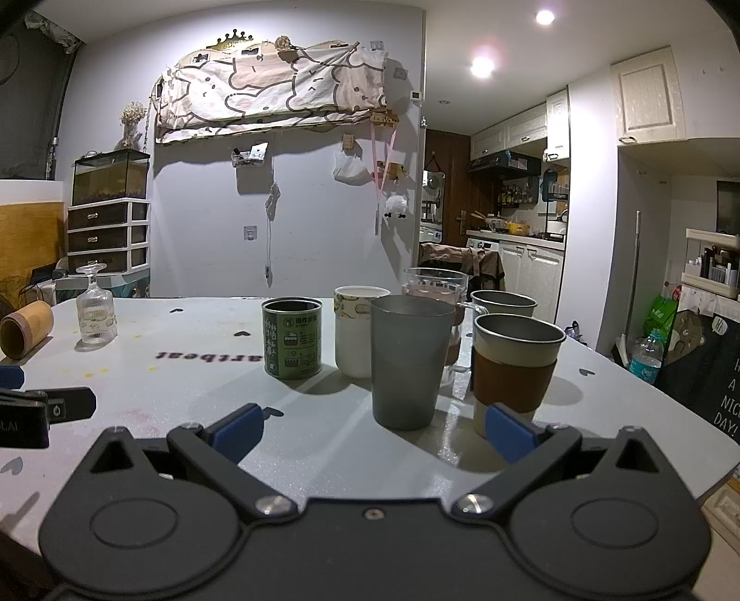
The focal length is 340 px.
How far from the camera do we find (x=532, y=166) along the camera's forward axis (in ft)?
8.515

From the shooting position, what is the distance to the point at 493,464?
255 millimetres

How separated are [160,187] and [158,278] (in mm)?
383

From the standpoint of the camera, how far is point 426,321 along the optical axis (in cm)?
26.7

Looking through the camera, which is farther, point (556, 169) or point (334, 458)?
point (556, 169)

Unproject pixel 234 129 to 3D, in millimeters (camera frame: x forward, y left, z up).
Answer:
(1083, 544, 727)

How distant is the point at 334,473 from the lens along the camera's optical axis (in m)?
0.242

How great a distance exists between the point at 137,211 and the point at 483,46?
1.840 metres

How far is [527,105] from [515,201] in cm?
113.8

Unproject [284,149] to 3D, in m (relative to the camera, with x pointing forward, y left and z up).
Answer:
(1.172, 0.357, 0.659)

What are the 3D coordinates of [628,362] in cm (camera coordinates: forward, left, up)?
(139.8, -126.5, -20.7)

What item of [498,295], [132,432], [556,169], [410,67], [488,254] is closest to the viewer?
[132,432]

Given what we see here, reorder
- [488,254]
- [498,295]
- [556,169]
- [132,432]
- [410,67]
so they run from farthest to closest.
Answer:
[556,169] → [488,254] → [410,67] → [498,295] → [132,432]

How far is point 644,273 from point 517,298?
1646mm

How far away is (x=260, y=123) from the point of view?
1096 millimetres

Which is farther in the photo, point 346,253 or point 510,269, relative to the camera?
point 510,269

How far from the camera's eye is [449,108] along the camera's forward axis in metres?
2.416

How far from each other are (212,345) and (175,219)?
1019 millimetres

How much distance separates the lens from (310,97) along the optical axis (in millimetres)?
1094

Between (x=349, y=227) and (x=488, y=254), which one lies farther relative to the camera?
(x=488, y=254)

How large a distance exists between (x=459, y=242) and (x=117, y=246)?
303.7 cm

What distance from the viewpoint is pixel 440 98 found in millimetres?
2207

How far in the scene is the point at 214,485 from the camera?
0.061 metres
